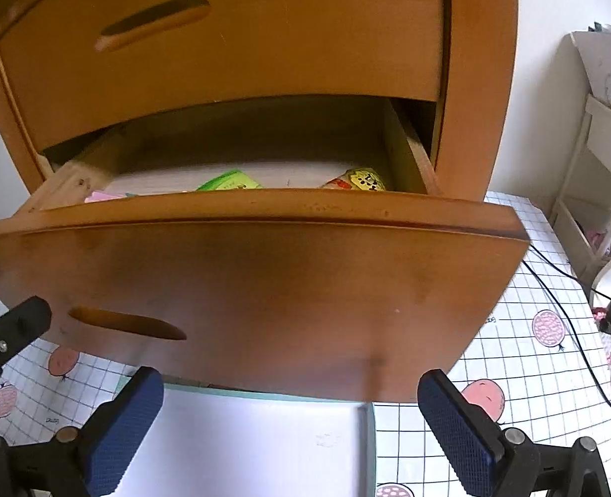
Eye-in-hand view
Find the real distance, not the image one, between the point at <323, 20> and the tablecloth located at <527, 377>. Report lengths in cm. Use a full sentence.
In the real scene, the point at <323, 20> and the tablecloth located at <527, 377> are separated by 43.0 centimetres, point to point.
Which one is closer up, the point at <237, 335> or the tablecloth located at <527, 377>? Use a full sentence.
From the camera's viewpoint, the closer of the point at <237, 335> and the tablecloth located at <527, 377> is the point at <237, 335>.
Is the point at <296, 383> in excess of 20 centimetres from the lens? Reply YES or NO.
NO
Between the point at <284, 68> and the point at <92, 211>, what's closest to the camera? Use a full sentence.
Measured from the camera, the closer of the point at <284, 68> and the point at <92, 211> is the point at <92, 211>.
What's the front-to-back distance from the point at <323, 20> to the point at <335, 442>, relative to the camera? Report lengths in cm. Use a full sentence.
The point at <335, 442> is more remote from the camera than the point at <323, 20> by 12.0 centimetres.
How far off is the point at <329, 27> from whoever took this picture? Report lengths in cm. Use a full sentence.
From the viewpoint of this photo, the point at <329, 27> is 15.1 centimetres away.
